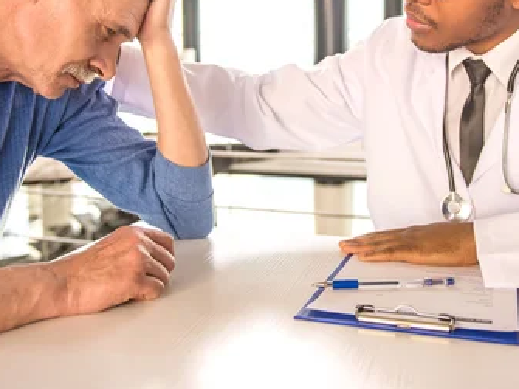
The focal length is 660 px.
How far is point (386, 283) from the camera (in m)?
0.865
